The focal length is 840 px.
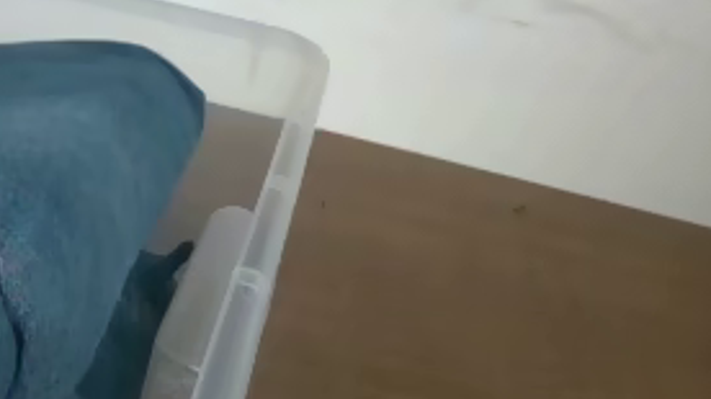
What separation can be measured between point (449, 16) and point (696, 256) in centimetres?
24.6

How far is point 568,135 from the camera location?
24.80 inches

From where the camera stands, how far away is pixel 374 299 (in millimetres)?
450

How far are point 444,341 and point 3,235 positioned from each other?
0.970 ft

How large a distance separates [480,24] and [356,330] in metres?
0.276

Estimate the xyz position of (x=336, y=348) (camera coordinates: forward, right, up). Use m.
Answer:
(0.405, -0.009, -0.073)

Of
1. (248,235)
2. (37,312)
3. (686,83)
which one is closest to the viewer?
(37,312)

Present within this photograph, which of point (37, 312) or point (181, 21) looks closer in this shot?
point (37, 312)

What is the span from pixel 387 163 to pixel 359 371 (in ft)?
0.797

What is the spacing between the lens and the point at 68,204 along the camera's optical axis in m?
0.195

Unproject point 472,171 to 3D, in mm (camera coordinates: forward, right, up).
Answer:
(638, 89, 21)

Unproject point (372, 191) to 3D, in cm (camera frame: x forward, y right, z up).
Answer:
(56.5, 1.1, 0.5)

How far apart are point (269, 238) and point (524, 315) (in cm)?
29.2

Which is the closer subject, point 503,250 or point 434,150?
point 503,250

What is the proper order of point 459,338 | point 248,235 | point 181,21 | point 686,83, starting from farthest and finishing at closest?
point 686,83 → point 459,338 → point 181,21 → point 248,235

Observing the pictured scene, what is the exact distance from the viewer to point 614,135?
24.67 inches

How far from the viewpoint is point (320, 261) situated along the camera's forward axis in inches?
18.61

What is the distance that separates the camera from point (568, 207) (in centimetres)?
62.0

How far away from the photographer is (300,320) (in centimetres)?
41.8

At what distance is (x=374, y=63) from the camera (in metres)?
0.619

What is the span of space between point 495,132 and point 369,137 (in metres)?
0.096

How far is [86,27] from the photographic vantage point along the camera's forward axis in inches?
14.81

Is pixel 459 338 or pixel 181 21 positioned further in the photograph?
pixel 459 338
